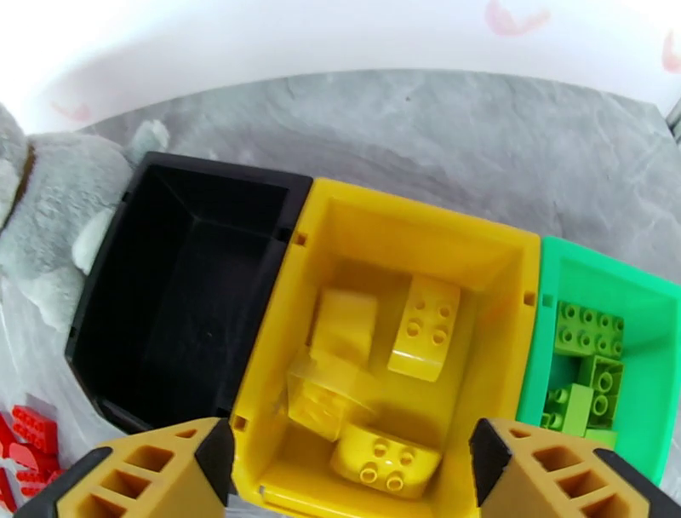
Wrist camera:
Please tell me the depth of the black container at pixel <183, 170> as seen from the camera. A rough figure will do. 0.19 metres, roughly.
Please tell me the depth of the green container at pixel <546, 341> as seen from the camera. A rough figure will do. 0.14 metres, roughly.
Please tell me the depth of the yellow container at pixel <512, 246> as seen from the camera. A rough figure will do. 0.17 metres, roughly.
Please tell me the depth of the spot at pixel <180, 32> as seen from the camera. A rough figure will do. 0.25 metres, roughly.
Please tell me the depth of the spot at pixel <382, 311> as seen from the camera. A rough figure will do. 0.23 metres, roughly.
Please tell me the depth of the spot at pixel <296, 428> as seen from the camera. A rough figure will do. 0.21 metres, roughly.
